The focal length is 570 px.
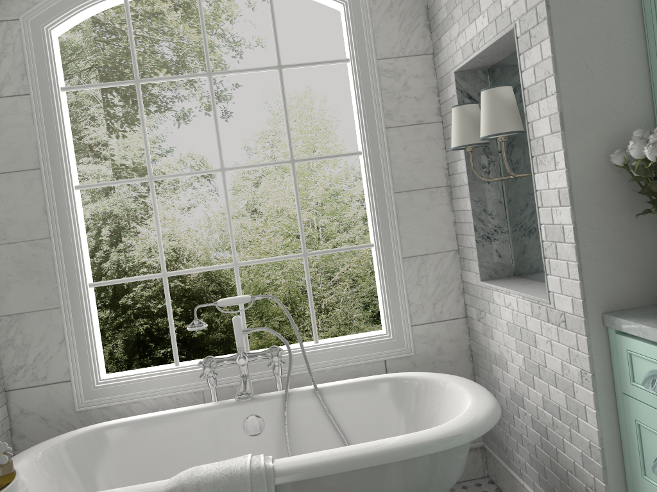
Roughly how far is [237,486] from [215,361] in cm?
91

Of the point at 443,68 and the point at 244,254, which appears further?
the point at 244,254

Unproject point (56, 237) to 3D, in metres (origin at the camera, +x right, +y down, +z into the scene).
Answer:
(-1.41, 0.08, 2.94)

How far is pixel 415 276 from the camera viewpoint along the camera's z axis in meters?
3.18

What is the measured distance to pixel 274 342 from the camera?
26.8ft

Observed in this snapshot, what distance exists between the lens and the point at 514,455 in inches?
111

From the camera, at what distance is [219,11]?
8.05 metres

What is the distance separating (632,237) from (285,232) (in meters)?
6.38

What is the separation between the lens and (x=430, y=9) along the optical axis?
123 inches

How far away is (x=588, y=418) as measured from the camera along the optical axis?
6.83ft

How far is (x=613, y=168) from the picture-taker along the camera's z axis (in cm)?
203

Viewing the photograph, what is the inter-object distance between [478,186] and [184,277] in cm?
589

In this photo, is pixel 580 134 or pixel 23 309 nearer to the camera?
pixel 580 134

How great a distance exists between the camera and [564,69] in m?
2.00

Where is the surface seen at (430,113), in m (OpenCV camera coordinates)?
(0.57, -0.61, 3.19)

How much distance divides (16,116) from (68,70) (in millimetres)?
5486

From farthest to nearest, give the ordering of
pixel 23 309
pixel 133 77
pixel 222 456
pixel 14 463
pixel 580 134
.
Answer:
pixel 133 77 → pixel 23 309 → pixel 222 456 → pixel 14 463 → pixel 580 134

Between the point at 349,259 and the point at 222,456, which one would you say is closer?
the point at 222,456

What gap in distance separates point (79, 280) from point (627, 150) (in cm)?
258

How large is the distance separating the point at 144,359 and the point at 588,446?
6920 mm

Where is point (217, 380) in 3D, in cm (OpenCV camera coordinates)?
(-57, 81, 289)

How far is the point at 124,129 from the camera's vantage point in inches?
311

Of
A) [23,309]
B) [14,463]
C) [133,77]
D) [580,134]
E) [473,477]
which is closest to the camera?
[580,134]
